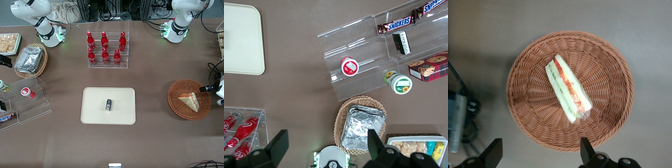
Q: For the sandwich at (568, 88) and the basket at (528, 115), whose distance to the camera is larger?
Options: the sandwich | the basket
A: the basket
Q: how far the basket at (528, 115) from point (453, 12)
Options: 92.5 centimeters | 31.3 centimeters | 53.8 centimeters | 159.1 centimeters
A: 31.3 centimeters
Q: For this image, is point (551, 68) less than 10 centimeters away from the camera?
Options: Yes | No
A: No
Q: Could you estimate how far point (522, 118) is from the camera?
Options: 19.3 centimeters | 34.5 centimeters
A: 34.5 centimeters
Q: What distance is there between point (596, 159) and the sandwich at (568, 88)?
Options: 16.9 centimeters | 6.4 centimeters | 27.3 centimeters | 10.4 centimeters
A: 16.9 centimeters
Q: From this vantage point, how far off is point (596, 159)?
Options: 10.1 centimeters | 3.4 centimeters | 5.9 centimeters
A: 10.1 centimeters
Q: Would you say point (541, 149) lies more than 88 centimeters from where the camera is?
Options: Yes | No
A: No
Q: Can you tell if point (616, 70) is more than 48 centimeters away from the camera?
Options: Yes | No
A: No
